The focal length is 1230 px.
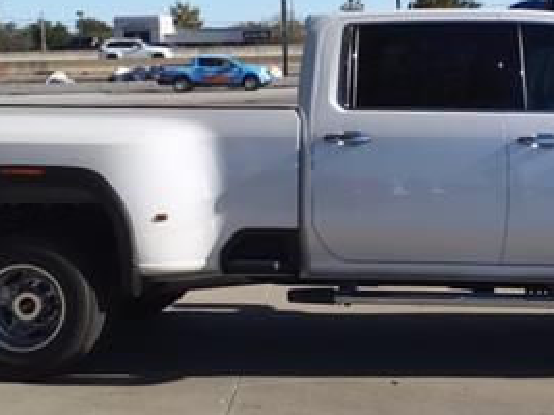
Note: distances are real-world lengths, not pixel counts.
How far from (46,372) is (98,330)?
13.2 inches

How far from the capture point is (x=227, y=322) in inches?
314

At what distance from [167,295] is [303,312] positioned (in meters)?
0.95

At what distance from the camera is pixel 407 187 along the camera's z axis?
6192mm

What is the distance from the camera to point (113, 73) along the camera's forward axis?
70873mm

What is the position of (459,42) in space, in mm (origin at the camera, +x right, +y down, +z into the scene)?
(950, -860, 6323)

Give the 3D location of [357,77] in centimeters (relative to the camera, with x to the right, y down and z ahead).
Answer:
(42, -67, 636)

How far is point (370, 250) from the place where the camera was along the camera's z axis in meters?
6.33

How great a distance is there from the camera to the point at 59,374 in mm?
6693

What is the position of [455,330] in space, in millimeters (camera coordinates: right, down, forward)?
(1083, 750, 7459)

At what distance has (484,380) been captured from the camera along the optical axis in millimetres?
6336

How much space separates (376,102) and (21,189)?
6.11 feet

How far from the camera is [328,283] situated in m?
6.49

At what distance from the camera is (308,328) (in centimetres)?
767

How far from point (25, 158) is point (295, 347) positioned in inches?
75.5

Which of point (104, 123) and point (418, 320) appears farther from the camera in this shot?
point (418, 320)

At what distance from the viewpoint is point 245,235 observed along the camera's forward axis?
21.0ft

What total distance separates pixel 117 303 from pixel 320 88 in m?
1.75

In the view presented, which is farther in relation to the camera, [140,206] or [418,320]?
[418,320]

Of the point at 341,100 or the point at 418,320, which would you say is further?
the point at 418,320

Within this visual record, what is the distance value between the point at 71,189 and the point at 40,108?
20.0 inches
